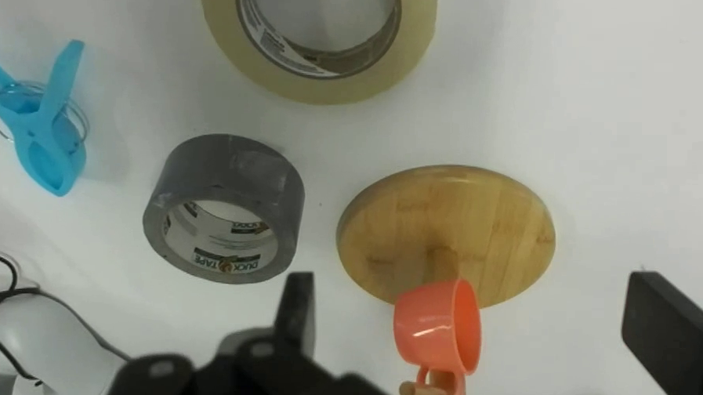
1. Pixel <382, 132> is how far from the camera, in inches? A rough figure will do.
15 in or so.
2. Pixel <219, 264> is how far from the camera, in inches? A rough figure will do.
16 in or so.
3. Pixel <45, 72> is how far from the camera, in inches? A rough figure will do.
14 in or so.
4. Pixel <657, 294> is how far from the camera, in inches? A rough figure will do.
6 in or so.
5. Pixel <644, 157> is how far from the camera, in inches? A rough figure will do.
15 in or so.
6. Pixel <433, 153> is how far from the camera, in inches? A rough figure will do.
15 in or so.
